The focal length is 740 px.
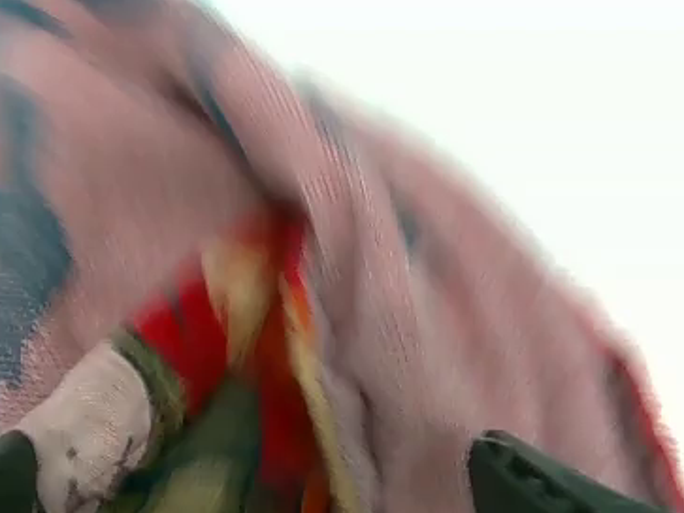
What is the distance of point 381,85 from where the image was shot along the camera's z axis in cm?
40.3

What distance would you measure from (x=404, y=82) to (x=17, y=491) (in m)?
0.320

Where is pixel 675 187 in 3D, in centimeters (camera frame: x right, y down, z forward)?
(16.0, -3.2, 38.0)

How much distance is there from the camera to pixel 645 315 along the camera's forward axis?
0.369 metres

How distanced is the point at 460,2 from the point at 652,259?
164 mm

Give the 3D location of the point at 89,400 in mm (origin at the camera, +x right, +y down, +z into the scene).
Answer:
(-52, 29, 146)

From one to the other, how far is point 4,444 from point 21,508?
13mm

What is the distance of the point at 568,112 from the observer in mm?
392

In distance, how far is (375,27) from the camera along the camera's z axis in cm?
41.0

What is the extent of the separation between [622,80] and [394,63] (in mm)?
113

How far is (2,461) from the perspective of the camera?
12.0 centimetres

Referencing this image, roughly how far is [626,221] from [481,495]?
267mm

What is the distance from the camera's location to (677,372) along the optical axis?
362 mm

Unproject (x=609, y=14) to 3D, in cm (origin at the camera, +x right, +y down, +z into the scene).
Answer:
(13.4, -12.1, 40.1)

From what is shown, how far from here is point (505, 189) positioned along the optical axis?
386 mm

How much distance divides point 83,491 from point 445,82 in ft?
1.023

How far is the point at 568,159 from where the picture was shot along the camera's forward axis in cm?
38.7

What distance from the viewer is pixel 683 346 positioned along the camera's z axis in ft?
1.197
